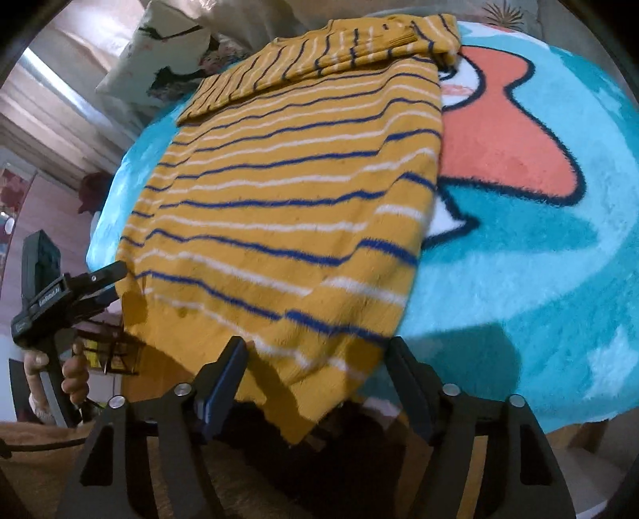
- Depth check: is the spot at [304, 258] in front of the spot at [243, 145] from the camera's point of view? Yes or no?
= Yes
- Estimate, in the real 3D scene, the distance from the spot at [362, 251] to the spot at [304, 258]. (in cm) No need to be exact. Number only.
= 4
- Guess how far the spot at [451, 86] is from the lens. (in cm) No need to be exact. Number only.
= 15
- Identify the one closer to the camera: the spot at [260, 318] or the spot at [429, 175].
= spot at [429, 175]
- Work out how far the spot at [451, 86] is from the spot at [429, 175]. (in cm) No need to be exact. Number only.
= 13
